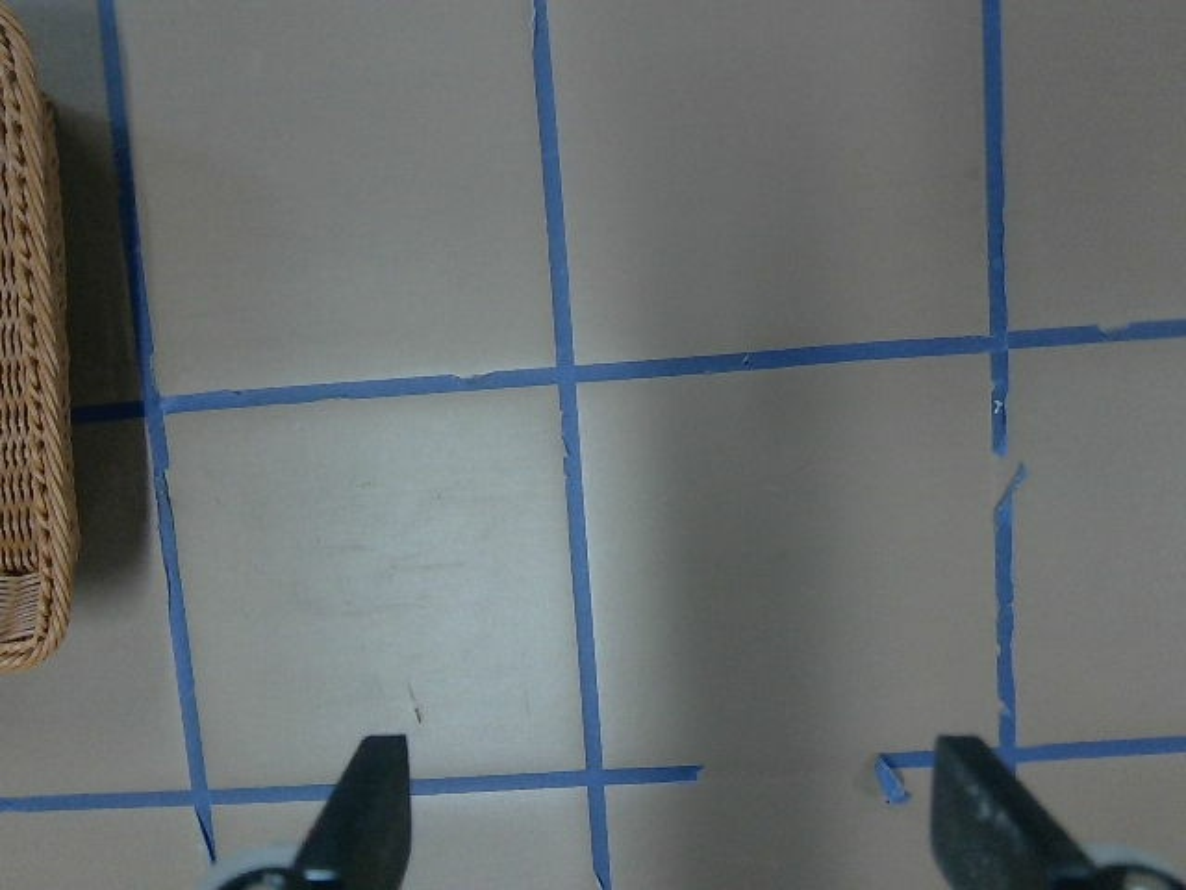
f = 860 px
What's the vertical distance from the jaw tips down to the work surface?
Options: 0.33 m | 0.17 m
0.33 m

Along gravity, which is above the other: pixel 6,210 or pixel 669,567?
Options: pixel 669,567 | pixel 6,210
pixel 6,210

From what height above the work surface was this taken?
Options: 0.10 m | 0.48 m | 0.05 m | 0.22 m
0.48 m

